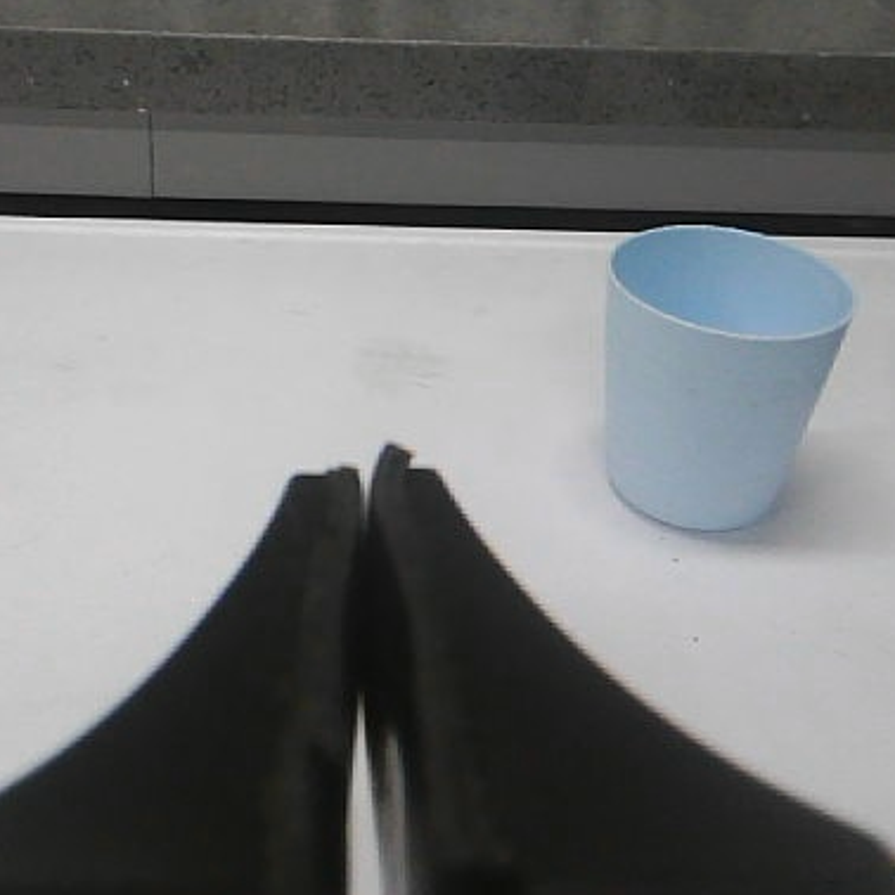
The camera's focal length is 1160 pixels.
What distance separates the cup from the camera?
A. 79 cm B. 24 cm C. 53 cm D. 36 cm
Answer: D.
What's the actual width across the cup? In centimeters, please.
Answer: 7 cm
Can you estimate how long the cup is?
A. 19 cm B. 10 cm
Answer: B.
